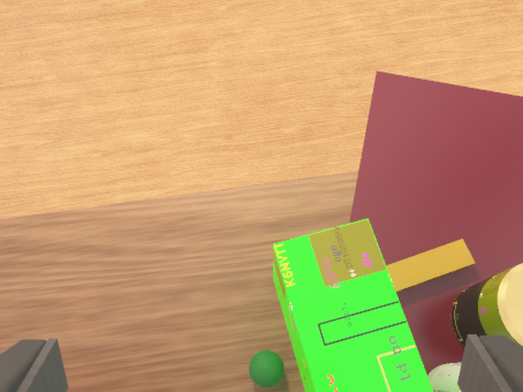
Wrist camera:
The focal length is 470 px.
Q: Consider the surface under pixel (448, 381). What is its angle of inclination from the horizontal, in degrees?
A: 90°.
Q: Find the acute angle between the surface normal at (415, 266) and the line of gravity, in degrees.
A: 0°.
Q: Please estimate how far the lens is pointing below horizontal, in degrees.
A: 69°.
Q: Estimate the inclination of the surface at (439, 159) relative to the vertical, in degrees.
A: 90°.
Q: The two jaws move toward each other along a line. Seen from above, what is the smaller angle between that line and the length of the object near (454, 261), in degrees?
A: 18°.
